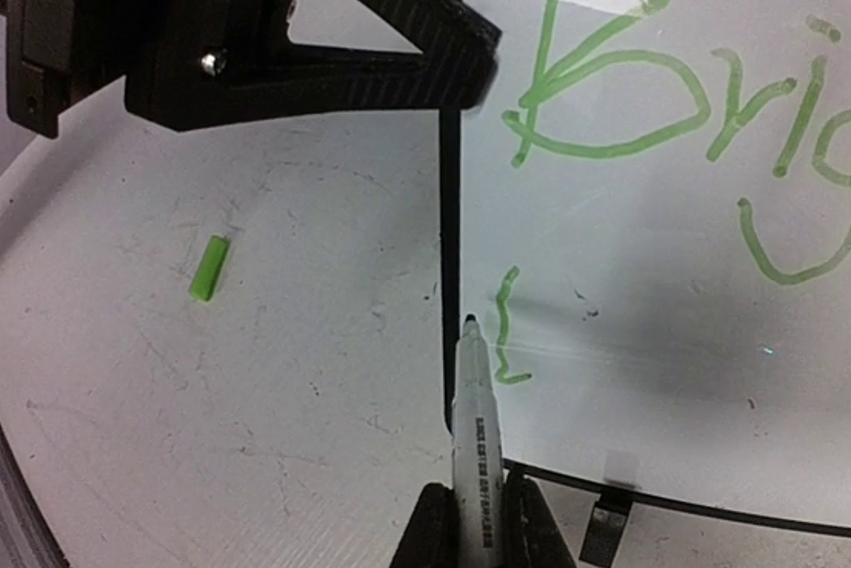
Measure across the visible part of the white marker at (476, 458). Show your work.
Physical size ≈ 1.0 cm
Edge pixels: (450, 459), (503, 457)
Apparent size = √((503 − 450)² + (459 − 457)²) = 53 px
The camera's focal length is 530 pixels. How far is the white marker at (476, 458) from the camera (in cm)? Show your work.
Distance = focal length × physical size ÷ apparent size = 530 × 1.0 ÷ 53 = 10.0 cm
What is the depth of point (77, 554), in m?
0.20
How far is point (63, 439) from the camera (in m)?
0.25
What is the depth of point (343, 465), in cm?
22.4
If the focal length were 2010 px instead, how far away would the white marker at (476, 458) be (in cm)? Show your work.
Distance = focal length × physical size ÷ apparent size = 2010 × 1.0 ÷ 53 = 37.9 cm
